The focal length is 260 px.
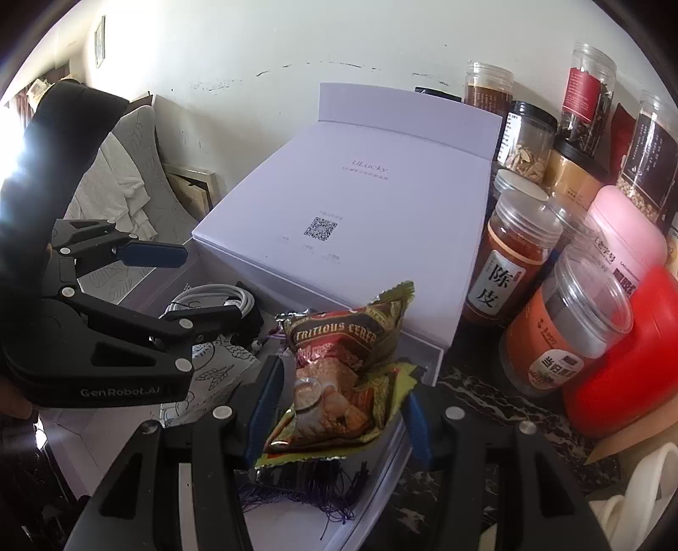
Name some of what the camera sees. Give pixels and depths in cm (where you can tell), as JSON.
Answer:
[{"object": "red container", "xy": [632, 365]}, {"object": "cereal snack packet", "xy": [339, 377], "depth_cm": 9.8}]

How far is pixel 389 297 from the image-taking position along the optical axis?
11.7 cm

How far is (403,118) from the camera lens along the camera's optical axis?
0.245 m

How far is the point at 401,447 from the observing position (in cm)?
11.3

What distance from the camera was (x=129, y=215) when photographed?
21.78 inches

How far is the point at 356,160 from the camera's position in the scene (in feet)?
0.760

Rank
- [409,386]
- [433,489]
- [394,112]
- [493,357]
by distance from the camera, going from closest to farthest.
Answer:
[409,386]
[433,489]
[493,357]
[394,112]

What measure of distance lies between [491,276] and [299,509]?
22.0 cm

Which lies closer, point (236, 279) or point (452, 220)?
point (452, 220)

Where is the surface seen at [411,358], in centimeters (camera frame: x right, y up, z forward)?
(4.8, -4.3, 16.2)

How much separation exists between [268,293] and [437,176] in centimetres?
18.3

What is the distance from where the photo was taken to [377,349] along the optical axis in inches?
4.44

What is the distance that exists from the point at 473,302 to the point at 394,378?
0.148 m

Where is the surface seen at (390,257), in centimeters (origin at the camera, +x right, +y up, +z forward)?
(3.6, 2.4, 17.1)

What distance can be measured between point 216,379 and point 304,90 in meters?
0.458

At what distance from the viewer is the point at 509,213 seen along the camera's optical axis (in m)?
0.154

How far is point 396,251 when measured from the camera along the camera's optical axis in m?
0.173

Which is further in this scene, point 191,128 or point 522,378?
point 191,128
